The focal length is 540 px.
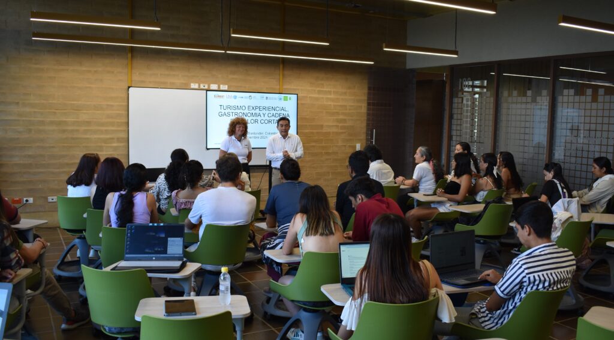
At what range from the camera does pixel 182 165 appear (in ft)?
18.8

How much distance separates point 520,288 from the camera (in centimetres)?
312

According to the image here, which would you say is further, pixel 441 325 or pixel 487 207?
pixel 487 207

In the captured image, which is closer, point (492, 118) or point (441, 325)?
point (441, 325)

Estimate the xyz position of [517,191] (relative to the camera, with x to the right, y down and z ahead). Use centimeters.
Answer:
(282, 29, 721)

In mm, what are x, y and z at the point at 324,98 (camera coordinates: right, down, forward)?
(352, -1415, 10719)

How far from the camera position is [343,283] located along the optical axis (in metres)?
3.37

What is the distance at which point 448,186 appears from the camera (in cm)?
700

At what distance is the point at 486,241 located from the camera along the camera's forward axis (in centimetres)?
632

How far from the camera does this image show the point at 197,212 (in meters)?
4.65

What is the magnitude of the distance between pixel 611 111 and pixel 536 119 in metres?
1.30

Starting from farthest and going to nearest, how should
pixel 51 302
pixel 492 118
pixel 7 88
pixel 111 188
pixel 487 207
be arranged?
pixel 492 118, pixel 7 88, pixel 487 207, pixel 111 188, pixel 51 302

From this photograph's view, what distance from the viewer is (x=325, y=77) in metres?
10.7

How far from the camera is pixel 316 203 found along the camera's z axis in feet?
12.8

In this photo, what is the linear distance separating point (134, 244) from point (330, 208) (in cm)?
143

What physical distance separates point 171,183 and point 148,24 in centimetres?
216

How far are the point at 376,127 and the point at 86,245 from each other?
705 cm

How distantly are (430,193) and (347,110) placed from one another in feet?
12.7

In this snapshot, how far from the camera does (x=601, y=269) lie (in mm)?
6750

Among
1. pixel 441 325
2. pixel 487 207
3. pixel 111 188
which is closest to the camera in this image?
pixel 441 325

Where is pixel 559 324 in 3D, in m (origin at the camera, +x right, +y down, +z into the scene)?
(2.30, 1.41, 4.91)

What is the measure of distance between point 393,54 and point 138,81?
5.40 meters

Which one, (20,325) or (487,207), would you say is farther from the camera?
(487,207)
